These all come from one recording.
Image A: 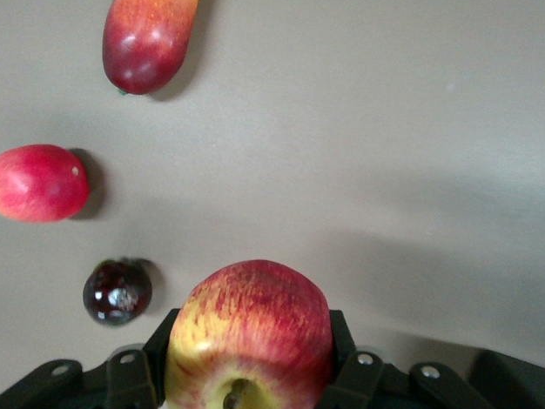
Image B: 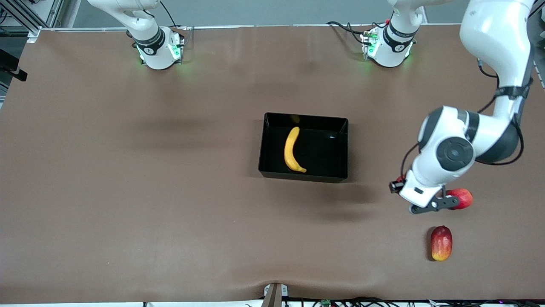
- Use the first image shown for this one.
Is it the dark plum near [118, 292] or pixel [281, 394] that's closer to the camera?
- Pixel [281, 394], by the look of it.
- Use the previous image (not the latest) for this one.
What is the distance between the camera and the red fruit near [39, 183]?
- It's 290 millimeters away.
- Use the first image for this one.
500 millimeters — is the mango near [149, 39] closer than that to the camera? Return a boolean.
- True
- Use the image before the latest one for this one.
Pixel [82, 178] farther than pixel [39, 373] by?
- Roughly 219 millimeters farther from the camera.
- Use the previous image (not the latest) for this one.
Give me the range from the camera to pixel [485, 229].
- 284 millimeters or so.
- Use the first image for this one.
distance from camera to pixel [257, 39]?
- It's roughly 299 millimeters from the lens.
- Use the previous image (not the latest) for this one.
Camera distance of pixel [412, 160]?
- I'd say 288 millimeters.
